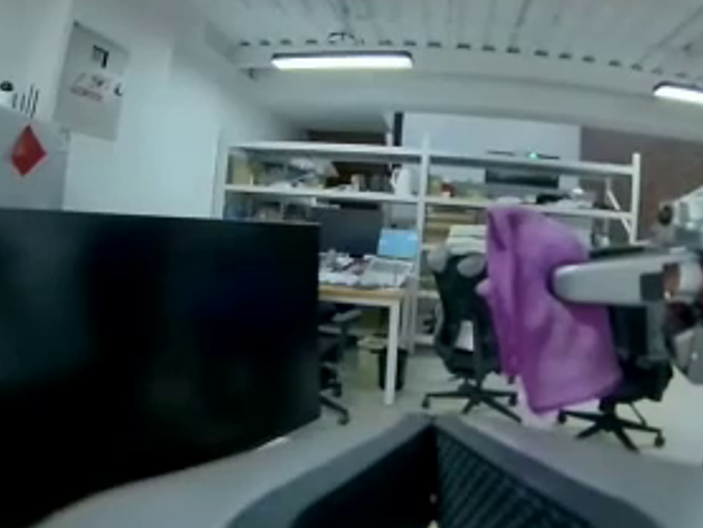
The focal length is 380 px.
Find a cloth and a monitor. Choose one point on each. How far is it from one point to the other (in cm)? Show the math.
Cloth: at (539, 306), depth ≈ 22.7 cm
Monitor: at (82, 344), depth ≈ 31.3 cm
Difference across the image ≈ 41.5 cm
Depth difference = 31.3 - 22.7 = 8.6 cm
Straight-line distance = √(difference across the image² + depth difference²) = √(41.5² + 8.6²) = 42.4 cm
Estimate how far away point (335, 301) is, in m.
2.222
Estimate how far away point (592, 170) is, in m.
2.905
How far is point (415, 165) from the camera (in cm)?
328.8
